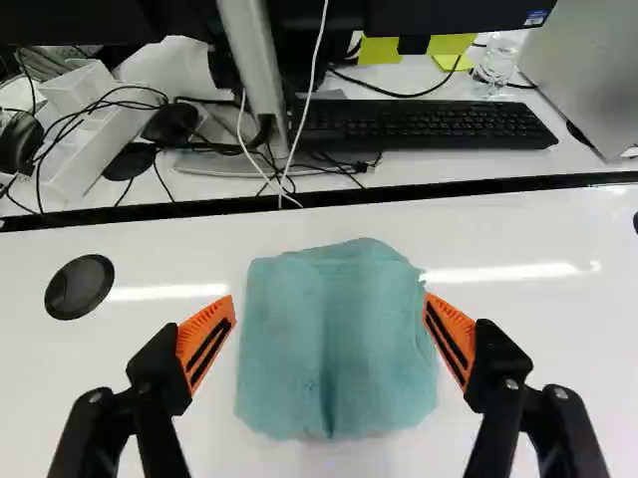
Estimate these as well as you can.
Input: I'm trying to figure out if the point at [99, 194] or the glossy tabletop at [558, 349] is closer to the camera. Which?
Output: The closer one is the glossy tabletop at [558, 349].
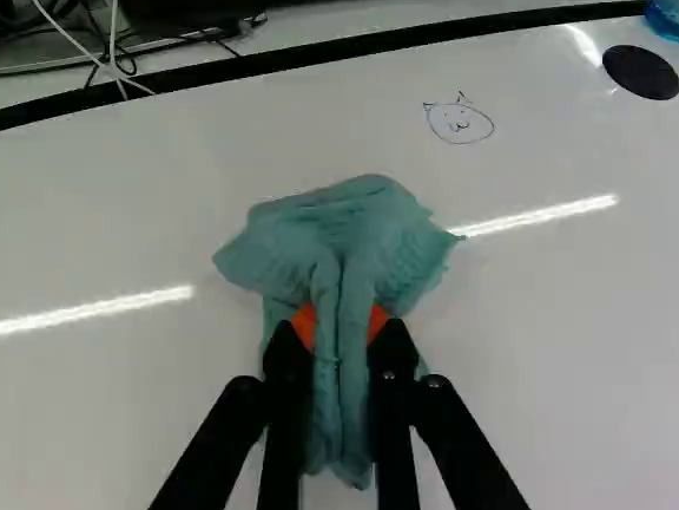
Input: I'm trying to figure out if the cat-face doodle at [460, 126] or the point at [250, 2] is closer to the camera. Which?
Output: The closer one is the cat-face doodle at [460, 126].
